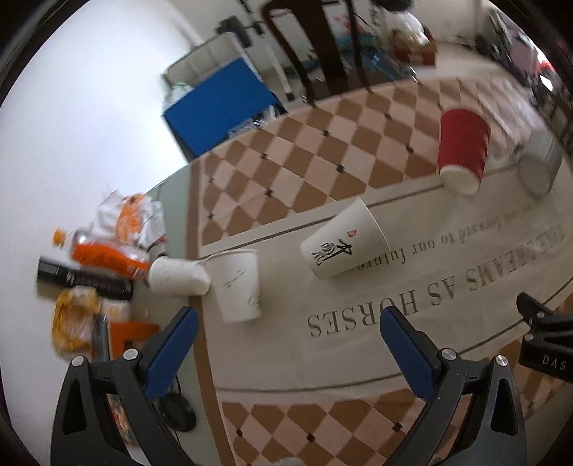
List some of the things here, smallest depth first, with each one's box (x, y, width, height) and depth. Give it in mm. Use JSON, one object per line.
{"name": "white paper cup", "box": [300, 198, 89, 82], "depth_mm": 223}
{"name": "white paper cup", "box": [204, 249, 57, 74], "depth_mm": 267}
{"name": "orange box", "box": [109, 321, 51, 39], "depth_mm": 280}
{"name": "white paper cup", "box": [147, 256, 64, 40], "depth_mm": 308}
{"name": "white orange plastic bag", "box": [91, 190, 74, 61], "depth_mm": 444}

